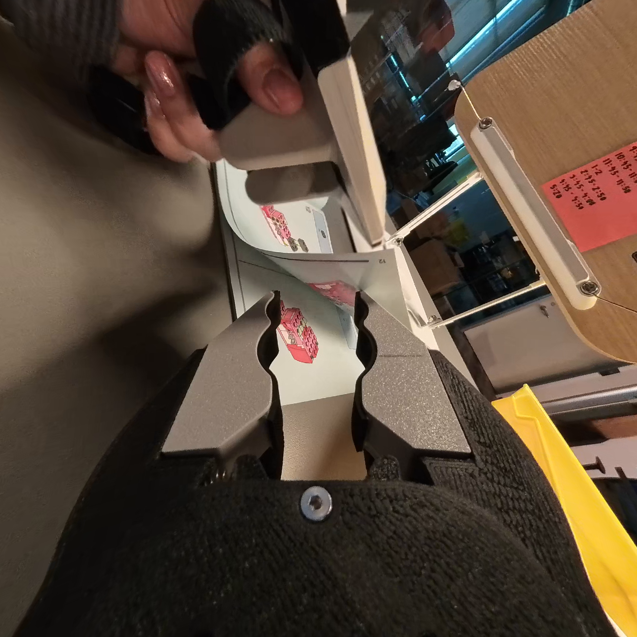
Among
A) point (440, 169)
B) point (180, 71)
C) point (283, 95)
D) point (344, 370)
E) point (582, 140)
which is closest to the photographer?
point (283, 95)

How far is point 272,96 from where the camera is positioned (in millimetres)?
101

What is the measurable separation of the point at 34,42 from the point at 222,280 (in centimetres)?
12.7

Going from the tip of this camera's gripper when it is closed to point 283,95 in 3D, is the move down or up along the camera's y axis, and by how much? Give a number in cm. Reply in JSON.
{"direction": "up", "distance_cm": 7.1}

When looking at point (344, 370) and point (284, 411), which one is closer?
point (284, 411)

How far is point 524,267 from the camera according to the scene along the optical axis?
11.741 feet

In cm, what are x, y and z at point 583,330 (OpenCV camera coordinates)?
(23.6, 1.1, 23.8)

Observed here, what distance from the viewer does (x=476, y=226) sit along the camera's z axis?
406.7 centimetres

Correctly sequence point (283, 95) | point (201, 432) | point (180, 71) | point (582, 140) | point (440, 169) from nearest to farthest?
1. point (201, 432)
2. point (283, 95)
3. point (180, 71)
4. point (582, 140)
5. point (440, 169)

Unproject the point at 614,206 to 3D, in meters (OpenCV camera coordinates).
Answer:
(0.266, -0.100, 0.240)

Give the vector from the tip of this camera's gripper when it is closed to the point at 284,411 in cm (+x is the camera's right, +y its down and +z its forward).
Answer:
(-1.9, 6.7, 0.0)

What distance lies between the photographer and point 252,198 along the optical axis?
13.8cm

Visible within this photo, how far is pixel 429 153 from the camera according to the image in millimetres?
3298

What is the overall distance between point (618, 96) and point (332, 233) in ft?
0.954

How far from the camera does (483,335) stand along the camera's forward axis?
3.558 metres

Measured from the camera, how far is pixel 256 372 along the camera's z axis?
0.084m

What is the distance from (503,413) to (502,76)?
351 mm

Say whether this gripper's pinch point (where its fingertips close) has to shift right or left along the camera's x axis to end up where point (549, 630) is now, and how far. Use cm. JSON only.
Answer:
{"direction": "right", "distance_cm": 3.2}

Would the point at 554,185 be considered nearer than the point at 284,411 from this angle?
No

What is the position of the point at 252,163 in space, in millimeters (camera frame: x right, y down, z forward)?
(-27, -64, 110)

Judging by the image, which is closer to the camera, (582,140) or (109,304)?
(109,304)

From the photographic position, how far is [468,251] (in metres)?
4.036

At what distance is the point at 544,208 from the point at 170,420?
32.5 cm

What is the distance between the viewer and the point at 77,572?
0.148 ft

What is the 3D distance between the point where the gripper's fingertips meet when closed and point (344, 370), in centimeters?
8.1

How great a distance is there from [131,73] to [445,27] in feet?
14.594

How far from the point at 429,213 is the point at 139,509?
407 millimetres
